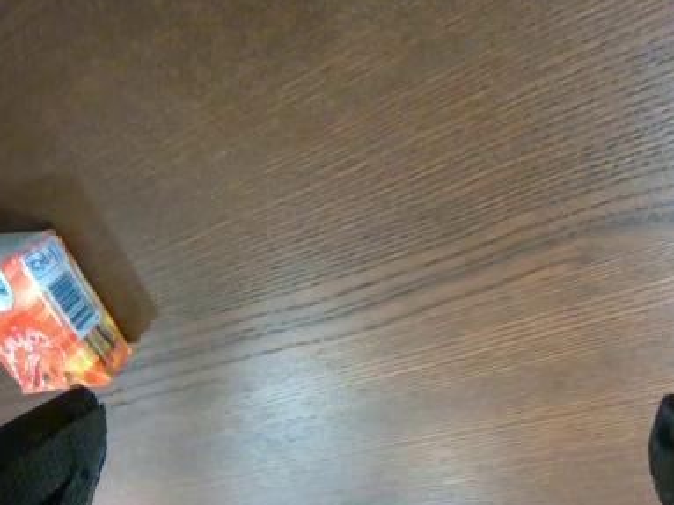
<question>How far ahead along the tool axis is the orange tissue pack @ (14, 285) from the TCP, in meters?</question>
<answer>0.132 m ahead.</answer>
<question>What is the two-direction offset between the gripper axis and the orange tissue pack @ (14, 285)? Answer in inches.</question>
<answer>Shift 6.0 in to the left and 2.2 in down.</answer>
